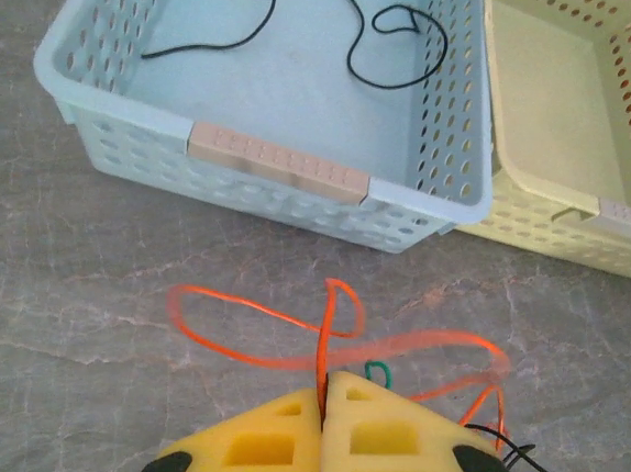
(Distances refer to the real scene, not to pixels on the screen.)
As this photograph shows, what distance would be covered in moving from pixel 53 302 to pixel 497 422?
0.258 metres

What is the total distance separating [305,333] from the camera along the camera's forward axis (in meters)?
0.245

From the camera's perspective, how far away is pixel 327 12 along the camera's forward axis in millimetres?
345

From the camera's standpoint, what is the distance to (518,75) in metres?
0.387

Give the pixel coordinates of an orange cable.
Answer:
[323,343]

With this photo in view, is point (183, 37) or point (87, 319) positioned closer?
point (87, 319)

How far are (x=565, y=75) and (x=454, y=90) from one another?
0.697 ft

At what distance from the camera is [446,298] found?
0.282 metres

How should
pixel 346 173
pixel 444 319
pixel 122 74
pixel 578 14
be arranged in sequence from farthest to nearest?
pixel 578 14 > pixel 444 319 > pixel 122 74 > pixel 346 173

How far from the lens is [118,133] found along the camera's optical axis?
20.0 cm

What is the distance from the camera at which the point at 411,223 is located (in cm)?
23.2

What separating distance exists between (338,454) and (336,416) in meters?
0.011

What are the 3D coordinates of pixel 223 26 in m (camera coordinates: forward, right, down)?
(0.308, -0.065, -0.149)

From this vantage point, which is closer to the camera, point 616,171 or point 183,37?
point 183,37

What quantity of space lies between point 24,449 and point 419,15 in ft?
1.310

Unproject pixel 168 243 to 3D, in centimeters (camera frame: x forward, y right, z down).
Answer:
(24.2, -8.2, 0.4)

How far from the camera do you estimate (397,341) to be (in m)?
0.260

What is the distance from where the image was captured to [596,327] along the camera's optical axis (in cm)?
31.0
